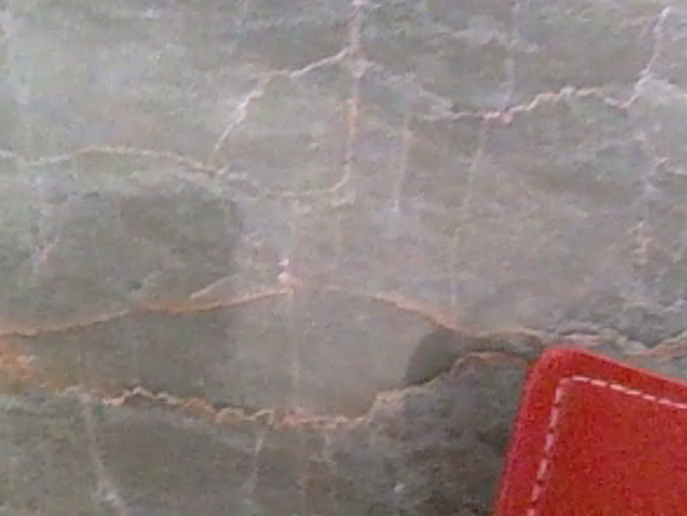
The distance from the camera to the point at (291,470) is 11.8 cm.
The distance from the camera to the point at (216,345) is 11.7 cm.
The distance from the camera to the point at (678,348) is 13.2 cm.
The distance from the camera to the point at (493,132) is 12.6 cm.
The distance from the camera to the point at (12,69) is 11.2 cm.
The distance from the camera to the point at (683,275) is 13.2 cm.
